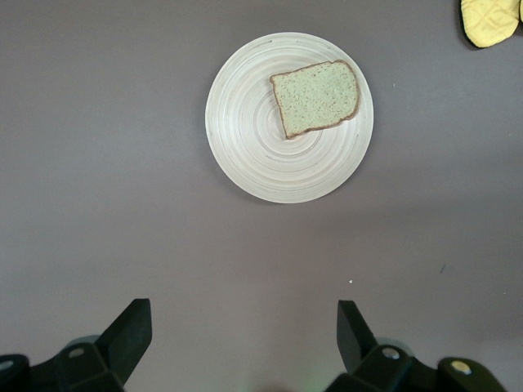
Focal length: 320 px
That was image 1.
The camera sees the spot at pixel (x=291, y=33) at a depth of 0.552 m.
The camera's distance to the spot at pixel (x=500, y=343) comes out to 0.660 m.
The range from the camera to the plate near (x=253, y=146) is 0.606 m.
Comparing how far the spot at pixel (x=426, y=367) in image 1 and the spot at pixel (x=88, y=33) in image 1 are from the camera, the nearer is the spot at pixel (x=426, y=367) in image 1.
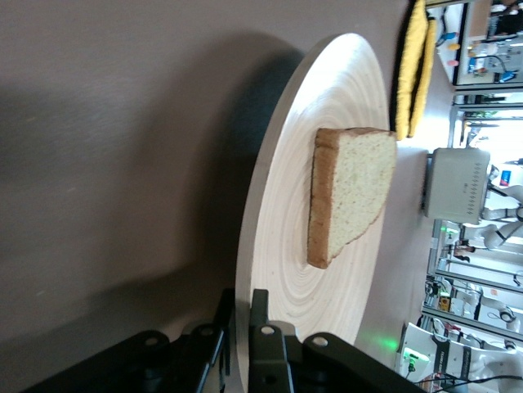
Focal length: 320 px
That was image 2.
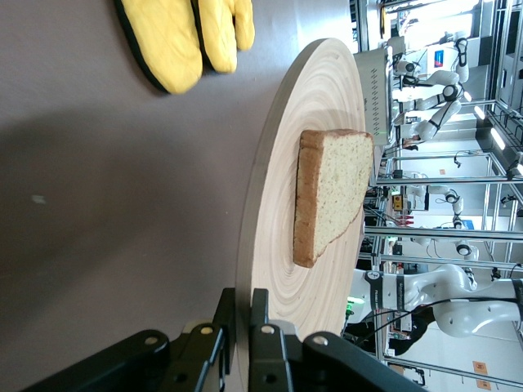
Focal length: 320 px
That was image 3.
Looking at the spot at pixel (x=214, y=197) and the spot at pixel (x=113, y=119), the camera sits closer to the spot at pixel (x=113, y=119).
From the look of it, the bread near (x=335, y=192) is 0.273 m from the camera.
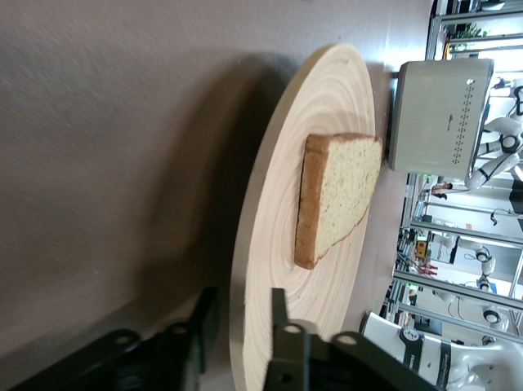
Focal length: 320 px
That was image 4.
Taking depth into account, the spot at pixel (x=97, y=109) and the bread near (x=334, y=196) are 0.210 m apart.
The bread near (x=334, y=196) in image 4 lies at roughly 0.285 m from the camera.
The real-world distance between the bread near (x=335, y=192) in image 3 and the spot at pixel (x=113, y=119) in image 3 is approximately 0.198 m.
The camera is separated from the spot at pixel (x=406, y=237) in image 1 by 0.635 m.
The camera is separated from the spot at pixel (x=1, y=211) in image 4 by 0.098 m.
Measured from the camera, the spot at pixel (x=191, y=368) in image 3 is 0.092 m away.
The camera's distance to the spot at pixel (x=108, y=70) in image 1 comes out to 0.607 m.
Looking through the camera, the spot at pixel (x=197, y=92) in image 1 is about 0.612 m away.
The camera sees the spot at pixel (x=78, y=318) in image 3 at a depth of 0.236 m.
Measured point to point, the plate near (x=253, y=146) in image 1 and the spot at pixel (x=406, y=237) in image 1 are 0.354 m apart.
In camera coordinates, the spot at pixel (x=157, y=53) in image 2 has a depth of 0.147 m.
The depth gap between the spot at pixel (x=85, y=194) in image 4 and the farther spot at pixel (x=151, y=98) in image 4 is 0.020 m.
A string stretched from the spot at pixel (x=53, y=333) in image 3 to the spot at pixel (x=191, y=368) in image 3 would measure 0.185 m.
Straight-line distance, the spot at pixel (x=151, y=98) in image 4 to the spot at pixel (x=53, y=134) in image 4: 0.046 m.
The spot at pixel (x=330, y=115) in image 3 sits 0.264 m from the camera.
